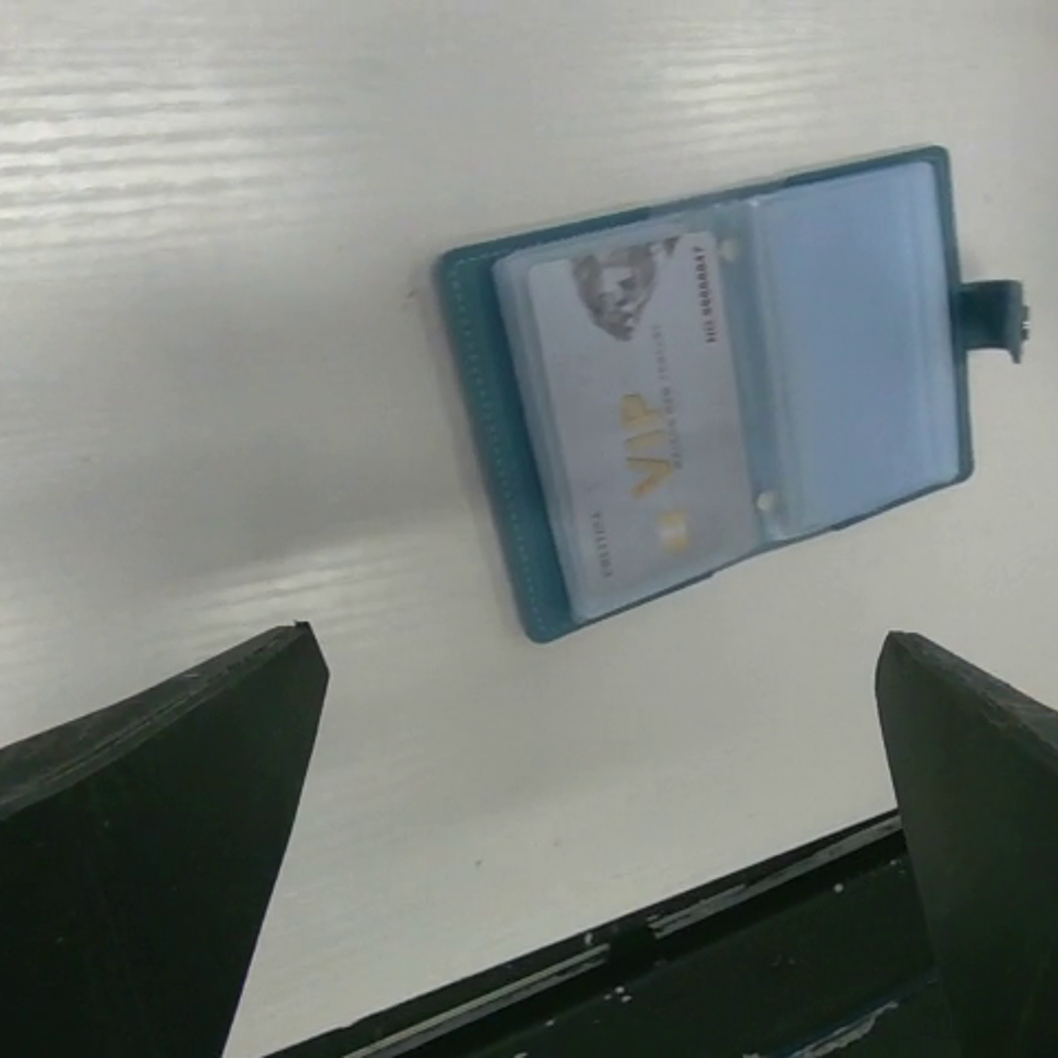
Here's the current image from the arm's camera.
Operator: Not the length, the width: how wide is the card holder?
A. 4.9cm
B. 40.3cm
C. 20.0cm
D. 9.9cm
Robot: D.
Operator: What is the longest dimension of the whitish credit card?
A. 16.8cm
B. 9.0cm
Robot: B.
Operator: Guess how far the whitish credit card is from the lens.
A. 23.9cm
B. 16.5cm
Robot: A.
Operator: how far the whitish credit card seen at [629, 298] from the card holder seen at [713, 342]
A. 2.8cm
B. 5.6cm
Robot: A.
